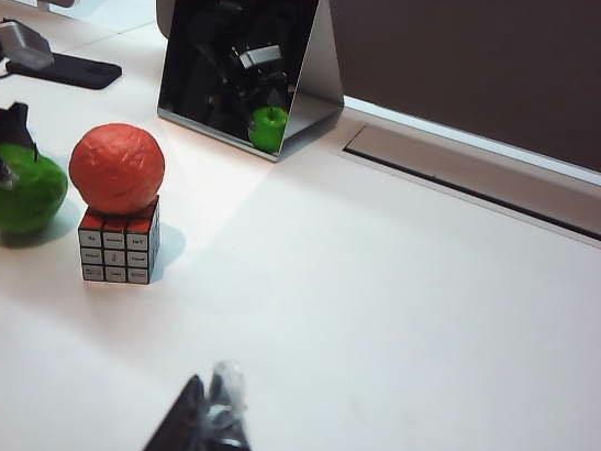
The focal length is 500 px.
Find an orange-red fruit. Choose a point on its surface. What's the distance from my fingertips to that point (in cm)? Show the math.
Where the fingertips would meet: pixel (209, 384), depth ≈ 9.6 cm
Orange-red fruit: pixel (115, 166), depth ≈ 38.5 cm
Ahead = object depth - fingertip depth = 38.5 - 9.6 = 28.9 cm
Right of the fingertips ≈ -9.9 cm
Down from the fingertips ≈ -5.5 cm
Straight-line distance = √(ahead² + right² + down²) = √(28.9² + (-9.9)² + (-5.5)²) = 31.0 cm
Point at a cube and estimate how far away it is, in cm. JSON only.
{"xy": [119, 243], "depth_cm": 41.2}
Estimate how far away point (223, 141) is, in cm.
66.2
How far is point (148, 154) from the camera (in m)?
0.398
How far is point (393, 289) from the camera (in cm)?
46.5
